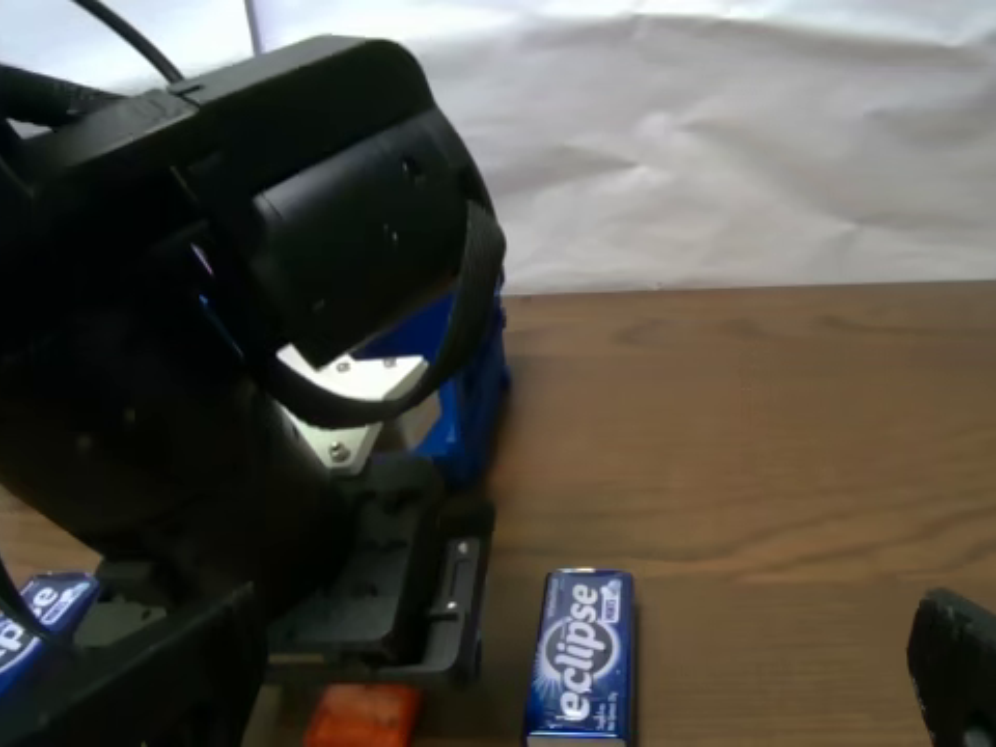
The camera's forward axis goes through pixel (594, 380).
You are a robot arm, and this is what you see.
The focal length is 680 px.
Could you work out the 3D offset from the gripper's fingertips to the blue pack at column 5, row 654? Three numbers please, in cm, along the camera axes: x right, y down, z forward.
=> (-24.1, 8.2, 17.6)
